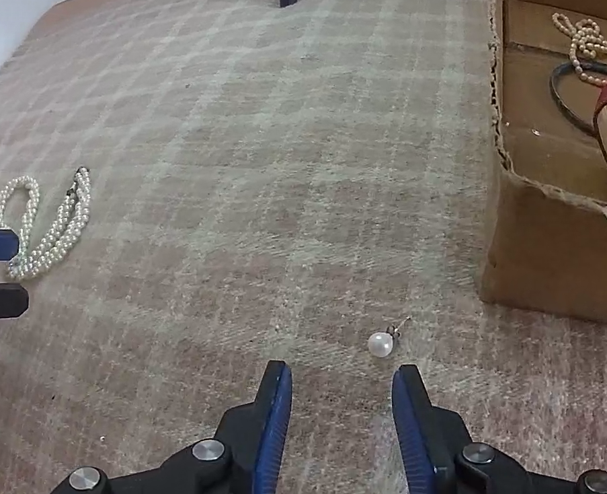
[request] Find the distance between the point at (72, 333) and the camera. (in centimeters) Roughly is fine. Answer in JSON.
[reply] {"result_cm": 17}
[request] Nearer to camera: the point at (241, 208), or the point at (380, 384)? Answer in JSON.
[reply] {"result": "point at (380, 384)"}
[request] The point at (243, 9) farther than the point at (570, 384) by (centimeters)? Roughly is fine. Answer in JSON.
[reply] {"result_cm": 21}
